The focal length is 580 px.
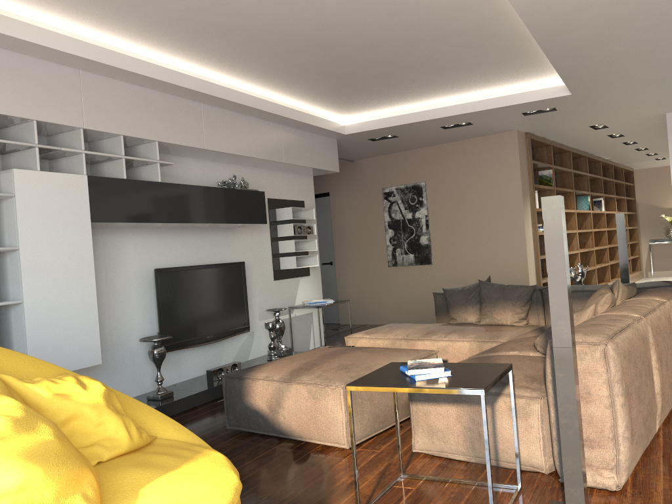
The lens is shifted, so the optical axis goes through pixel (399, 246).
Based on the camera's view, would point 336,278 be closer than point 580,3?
No

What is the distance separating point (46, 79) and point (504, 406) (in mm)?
3447

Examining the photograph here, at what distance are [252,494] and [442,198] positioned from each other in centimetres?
569

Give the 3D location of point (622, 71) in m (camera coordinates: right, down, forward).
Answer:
(1.94, -1.52, 5.02)

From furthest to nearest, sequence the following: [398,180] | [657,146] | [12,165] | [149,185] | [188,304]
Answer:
[657,146] → [398,180] → [188,304] → [149,185] → [12,165]

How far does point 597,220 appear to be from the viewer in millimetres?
10735

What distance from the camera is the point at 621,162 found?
11.7 m

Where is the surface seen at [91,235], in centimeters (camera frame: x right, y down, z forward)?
(-208, -7, 391)

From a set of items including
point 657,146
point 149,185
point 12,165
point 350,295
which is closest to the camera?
point 12,165

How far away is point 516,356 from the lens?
332 centimetres

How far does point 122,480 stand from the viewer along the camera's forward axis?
1820 mm

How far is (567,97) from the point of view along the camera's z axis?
19.1ft

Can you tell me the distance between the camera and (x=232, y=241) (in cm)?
575

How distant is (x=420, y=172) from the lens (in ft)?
26.8

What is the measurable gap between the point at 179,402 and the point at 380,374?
2.47m

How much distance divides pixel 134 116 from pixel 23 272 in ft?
4.70

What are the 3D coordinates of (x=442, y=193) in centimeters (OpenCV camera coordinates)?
(60, -73, 798)

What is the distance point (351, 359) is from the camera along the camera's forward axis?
12.1 feet

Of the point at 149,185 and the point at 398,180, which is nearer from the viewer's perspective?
the point at 149,185

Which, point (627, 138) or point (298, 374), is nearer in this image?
point (298, 374)

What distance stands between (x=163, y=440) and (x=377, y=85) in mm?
4012

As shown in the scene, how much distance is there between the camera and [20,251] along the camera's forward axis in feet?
11.4

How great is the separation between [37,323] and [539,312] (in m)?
3.66
